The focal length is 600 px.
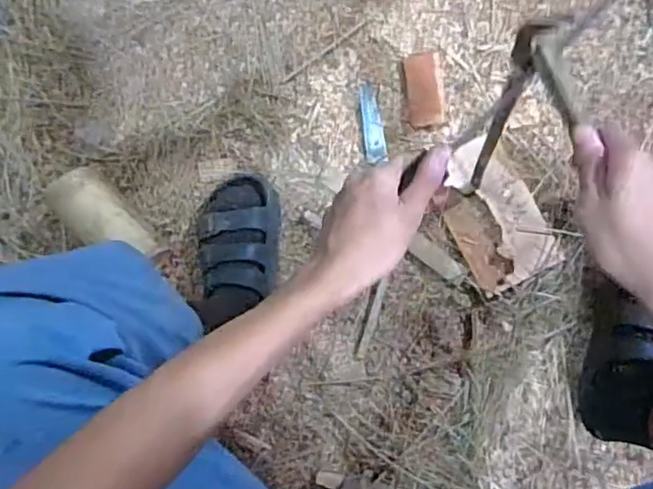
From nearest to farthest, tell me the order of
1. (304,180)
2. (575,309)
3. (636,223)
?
1. (636,223)
2. (575,309)
3. (304,180)

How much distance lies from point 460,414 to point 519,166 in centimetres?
34.1

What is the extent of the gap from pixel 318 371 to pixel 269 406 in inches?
3.40

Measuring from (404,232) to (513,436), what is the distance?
448mm

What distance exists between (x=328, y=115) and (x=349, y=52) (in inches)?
3.53

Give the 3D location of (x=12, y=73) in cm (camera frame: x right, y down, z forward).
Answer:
(-45.5, -24.8, 92.6)

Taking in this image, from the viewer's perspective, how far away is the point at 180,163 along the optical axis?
0.883 m

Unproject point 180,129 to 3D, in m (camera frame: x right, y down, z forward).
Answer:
(-0.206, -0.162, 0.884)

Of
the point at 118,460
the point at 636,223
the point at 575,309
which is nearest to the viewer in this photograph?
the point at 118,460

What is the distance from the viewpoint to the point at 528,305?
767mm

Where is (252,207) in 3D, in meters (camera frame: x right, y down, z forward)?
(-0.097, -0.049, 0.827)

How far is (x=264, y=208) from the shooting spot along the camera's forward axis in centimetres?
82.9

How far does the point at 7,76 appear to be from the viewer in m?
0.924

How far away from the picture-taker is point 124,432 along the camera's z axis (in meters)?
0.349

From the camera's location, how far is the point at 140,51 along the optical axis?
896mm

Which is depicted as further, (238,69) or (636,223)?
(238,69)

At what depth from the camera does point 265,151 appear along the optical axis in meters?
0.869

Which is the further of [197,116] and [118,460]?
[197,116]

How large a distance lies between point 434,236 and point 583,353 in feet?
0.820

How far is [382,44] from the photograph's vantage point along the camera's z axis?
0.843 meters

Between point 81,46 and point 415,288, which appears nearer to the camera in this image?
point 415,288

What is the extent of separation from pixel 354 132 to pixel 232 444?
0.472 m

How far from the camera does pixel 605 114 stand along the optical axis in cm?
78.1
